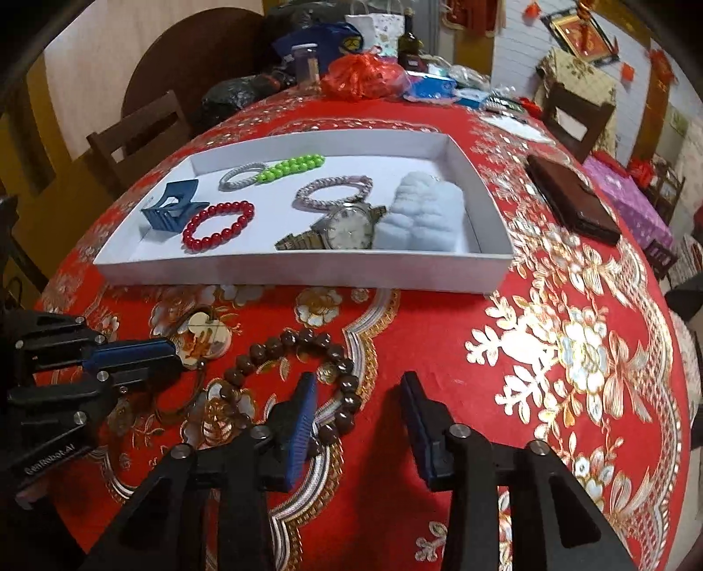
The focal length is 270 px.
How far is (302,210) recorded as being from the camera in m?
0.214

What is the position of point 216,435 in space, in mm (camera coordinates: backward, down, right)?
(-116, 63, -70)

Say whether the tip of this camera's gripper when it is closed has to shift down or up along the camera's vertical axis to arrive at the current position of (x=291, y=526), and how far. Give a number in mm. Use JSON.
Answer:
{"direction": "down", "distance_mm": 60}

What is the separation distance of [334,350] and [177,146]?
1025 millimetres

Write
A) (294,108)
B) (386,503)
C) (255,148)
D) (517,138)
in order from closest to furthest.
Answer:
(386,503) → (255,148) → (517,138) → (294,108)

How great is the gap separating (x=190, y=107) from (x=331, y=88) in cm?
58.2

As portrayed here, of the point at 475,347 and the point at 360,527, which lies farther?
the point at 475,347

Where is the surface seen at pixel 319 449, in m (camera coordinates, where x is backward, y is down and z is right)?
(-0.112, 0.063, -0.015)

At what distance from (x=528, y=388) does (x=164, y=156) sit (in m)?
1.075

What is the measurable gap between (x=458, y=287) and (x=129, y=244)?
30.8cm

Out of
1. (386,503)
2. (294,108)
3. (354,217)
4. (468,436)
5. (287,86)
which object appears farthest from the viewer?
(287,86)

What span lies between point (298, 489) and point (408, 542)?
0.182ft

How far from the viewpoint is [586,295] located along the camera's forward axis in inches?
6.05

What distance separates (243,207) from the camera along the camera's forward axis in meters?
0.214

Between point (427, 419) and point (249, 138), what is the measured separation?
48.9cm

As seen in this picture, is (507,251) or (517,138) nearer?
(507,251)

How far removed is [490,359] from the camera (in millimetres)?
133

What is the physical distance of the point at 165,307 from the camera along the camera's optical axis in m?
0.166

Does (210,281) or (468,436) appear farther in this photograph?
(210,281)

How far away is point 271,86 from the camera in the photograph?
74.4 cm

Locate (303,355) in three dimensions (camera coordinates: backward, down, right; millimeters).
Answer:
(-141, 23, -27)

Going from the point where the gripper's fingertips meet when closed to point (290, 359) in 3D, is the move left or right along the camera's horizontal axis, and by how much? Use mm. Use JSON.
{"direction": "left", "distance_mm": 34}

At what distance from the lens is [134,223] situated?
0.209m

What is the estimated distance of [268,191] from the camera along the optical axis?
238 millimetres

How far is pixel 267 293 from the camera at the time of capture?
167 millimetres

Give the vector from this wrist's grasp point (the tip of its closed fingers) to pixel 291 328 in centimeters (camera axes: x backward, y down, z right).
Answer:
(-2.2, -2.7, -3.6)

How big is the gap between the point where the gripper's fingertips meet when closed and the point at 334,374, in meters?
0.013
